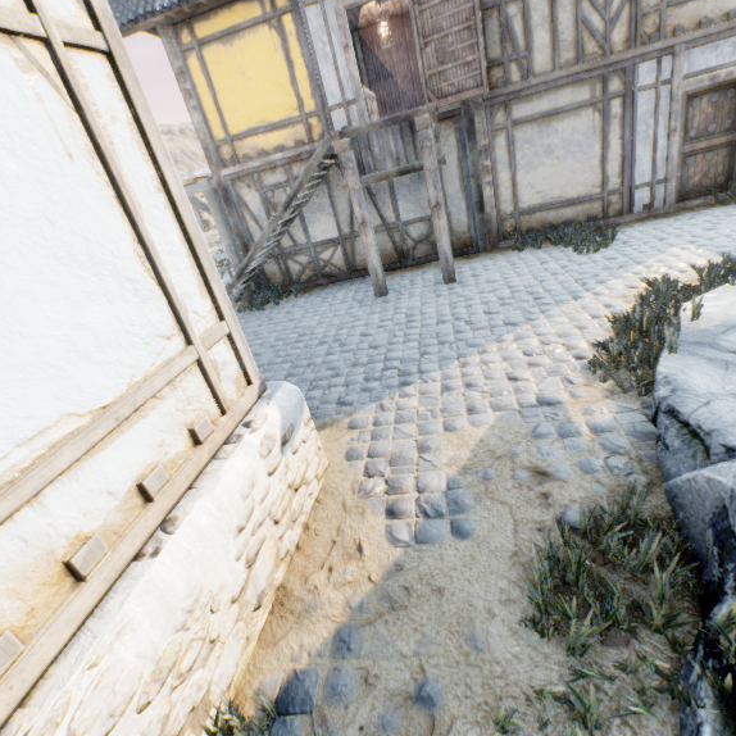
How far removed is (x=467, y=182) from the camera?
343 inches

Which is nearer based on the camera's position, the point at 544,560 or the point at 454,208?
the point at 544,560

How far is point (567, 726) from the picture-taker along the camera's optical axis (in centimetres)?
188

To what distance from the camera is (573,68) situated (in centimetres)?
757

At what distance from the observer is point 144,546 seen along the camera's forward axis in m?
2.21

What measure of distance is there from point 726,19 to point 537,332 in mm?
7150

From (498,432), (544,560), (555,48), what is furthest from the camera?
(555,48)

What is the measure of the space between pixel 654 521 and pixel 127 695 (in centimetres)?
300

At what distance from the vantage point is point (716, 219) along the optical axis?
24.4ft

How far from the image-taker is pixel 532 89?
25.6 feet

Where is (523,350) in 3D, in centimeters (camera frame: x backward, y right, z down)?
(-503, 191, -22)

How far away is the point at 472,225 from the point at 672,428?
23.3ft

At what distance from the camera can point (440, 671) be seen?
2.27 m

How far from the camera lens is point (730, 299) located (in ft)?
14.3

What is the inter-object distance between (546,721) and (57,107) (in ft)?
12.3

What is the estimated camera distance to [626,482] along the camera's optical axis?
9.90 ft

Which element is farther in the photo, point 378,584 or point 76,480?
point 378,584

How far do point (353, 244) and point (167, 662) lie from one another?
29.0 ft

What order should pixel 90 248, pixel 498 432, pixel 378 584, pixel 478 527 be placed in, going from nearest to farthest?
1. pixel 90 248
2. pixel 378 584
3. pixel 478 527
4. pixel 498 432

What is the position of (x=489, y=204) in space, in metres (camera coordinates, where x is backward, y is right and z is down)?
(-8.93, 2.67, -3.61)

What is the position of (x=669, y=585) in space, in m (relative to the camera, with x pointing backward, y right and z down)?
(-2.32, 1.68, 1.21)

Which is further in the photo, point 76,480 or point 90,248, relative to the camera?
point 90,248

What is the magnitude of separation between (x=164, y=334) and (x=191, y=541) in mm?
1234
